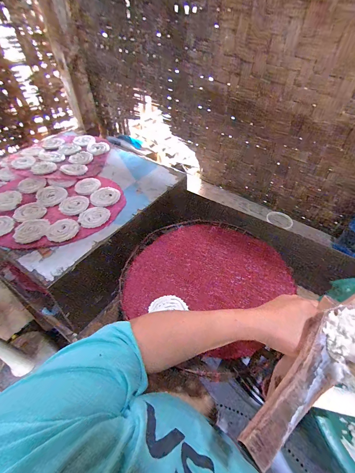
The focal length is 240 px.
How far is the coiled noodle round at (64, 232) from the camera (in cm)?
59.9
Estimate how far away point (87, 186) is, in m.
0.73
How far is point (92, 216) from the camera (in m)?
0.63
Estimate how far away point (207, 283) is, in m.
0.55
